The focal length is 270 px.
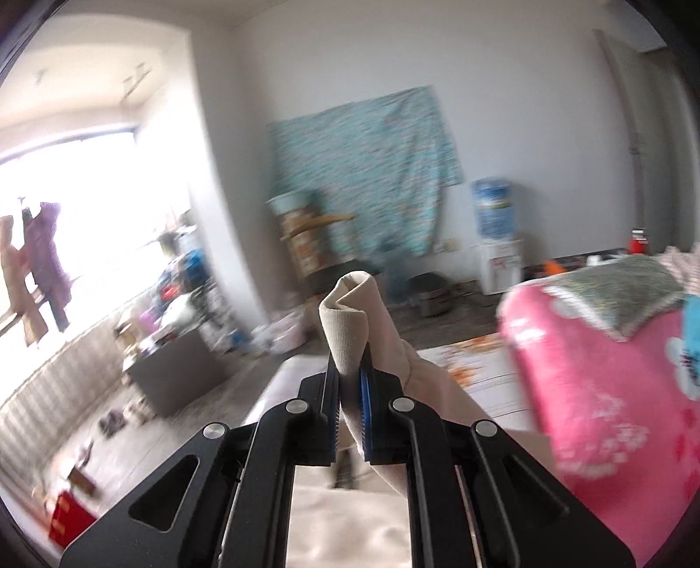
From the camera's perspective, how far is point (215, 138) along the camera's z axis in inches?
56.28

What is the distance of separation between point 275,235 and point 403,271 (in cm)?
98.3

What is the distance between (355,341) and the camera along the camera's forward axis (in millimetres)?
101

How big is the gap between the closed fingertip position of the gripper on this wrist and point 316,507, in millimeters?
328

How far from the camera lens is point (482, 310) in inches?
60.98

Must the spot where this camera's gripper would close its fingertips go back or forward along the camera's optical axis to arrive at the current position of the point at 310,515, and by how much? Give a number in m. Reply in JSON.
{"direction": "forward", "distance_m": 0.149}

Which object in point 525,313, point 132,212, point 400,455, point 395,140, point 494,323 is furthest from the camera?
point 132,212

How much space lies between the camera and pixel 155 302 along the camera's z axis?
173.4 cm

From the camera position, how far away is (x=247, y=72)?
1.618 m

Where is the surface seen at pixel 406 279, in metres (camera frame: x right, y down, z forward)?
(0.417, -0.061, 1.840)

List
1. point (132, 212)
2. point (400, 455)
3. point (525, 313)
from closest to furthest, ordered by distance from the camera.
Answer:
point (400, 455)
point (525, 313)
point (132, 212)

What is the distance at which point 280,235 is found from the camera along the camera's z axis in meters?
2.005

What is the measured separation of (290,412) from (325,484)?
0.408 metres

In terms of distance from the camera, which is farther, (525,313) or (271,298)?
(271,298)

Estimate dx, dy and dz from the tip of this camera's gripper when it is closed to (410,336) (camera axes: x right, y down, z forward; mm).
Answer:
(368, 243, 1390)

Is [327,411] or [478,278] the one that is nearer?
[327,411]

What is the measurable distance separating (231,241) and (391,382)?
1.735 metres

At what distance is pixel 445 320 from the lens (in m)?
1.560

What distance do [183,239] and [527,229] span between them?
9.596 ft

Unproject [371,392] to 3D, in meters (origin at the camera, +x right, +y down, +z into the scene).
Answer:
(0.008, 0.035, 0.086)

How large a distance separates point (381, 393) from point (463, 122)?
1.973 meters

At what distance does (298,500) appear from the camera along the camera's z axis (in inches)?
12.32

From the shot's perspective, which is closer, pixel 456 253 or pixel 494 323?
pixel 494 323

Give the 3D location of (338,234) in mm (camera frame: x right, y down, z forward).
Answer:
(-62, -403, 2002)

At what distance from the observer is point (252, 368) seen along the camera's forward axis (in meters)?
1.578

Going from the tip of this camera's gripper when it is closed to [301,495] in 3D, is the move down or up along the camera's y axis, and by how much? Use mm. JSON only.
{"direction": "down", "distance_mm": 289}

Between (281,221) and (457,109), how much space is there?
1561 millimetres
